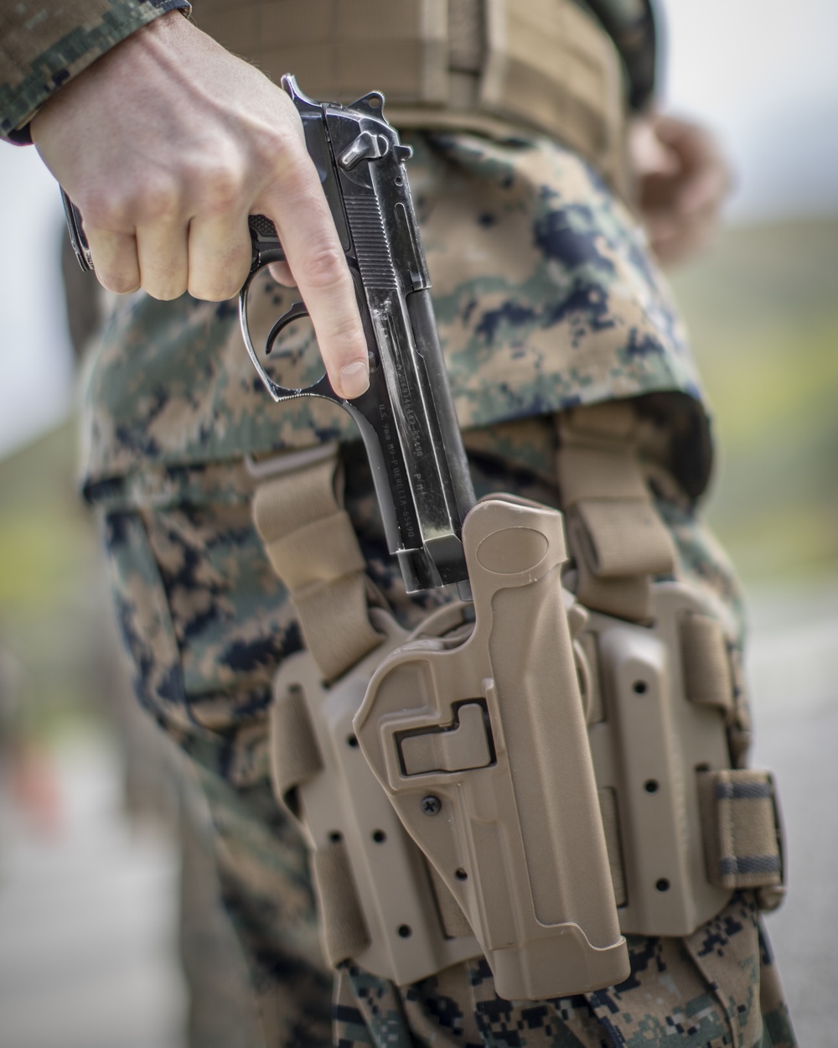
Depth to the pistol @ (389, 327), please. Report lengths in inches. 17.9
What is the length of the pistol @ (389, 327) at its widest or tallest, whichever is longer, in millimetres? 209
